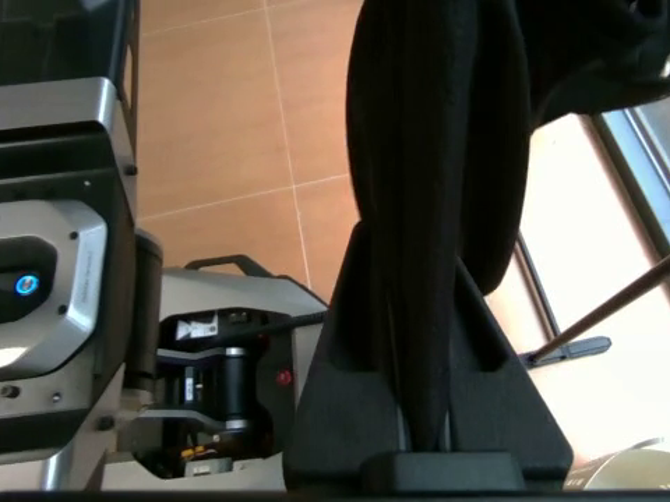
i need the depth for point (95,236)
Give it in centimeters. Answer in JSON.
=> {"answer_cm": 37.9}
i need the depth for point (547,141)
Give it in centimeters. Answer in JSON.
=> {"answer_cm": 133.5}
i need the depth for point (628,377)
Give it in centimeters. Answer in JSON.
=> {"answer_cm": 107.4}
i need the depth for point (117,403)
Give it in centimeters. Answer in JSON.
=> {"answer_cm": 36.6}
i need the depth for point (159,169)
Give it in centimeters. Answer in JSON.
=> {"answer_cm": 145.1}
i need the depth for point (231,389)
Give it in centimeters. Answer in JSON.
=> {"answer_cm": 95.9}
